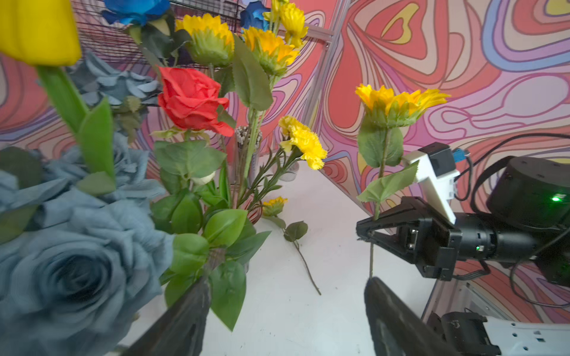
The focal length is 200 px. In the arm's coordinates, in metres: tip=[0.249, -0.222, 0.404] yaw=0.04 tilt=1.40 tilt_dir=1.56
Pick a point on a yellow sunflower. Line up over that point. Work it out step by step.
Yellow sunflower: pixel (401, 98)
Spot straight below the gripper: below the picture
Offset right in the picture ≈ 0.109 m
Offset up in the picture ≈ 0.164 m
Picture right, in the arm's axes = (cos(yaw), sin(yaw)) = (cos(0.04), sin(0.04)) = (0.999, 0.040)
Picture up, in the arm's axes = (-sin(yaw), cos(yaw)) = (-0.040, 0.999)
Move = offset right × picture right + offset up × picture up = 0.109 × (0.999, 0.040) + 0.164 × (-0.040, 0.999) = (0.102, 0.168) m
Target = tip + move = (0.249, -0.222) + (0.102, 0.168) = (0.351, -0.054) m
Distance to move = √(0.102² + 0.168²) = 0.197 m
Lined up before the move (within 0.02 m)? 0.197 ≥ 0.02, so no
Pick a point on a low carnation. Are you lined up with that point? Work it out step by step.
Low carnation: pixel (305, 138)
Spot straight below the gripper: below the picture
Offset right in the picture ≈ 0.034 m
Offset up in the picture ≈ 0.203 m
Picture right, in the arm's axes = (cos(yaw), sin(yaw)) = (cos(0.04), sin(0.04)) = (0.999, 0.040)
Picture up, in the arm's axes = (-sin(yaw), cos(yaw)) = (-0.040, 0.999)
Move = offset right × picture right + offset up × picture up = 0.034 × (0.999, 0.040) + 0.203 × (-0.040, 0.999) = (0.026, 0.204) m
Target = tip + move = (0.249, -0.222) + (0.026, 0.204) = (0.275, -0.018) m
Distance to move = √(0.026² + 0.204²) = 0.206 m
Lined up (within 0.02 m)? 0.206 ≥ 0.02, so no
